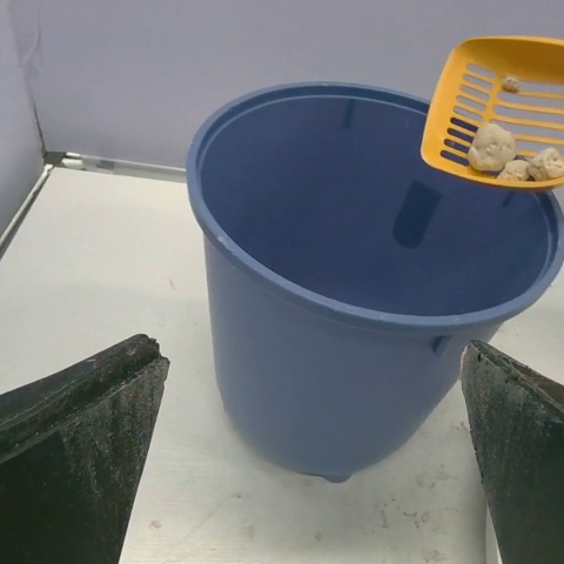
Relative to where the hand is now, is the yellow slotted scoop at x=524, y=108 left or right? Right.
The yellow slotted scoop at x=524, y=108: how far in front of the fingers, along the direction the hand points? ~8.9 inches.
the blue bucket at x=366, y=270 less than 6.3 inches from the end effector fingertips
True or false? False.
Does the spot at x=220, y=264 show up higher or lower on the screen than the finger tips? Higher.
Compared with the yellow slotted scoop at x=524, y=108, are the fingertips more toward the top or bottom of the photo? Bottom.
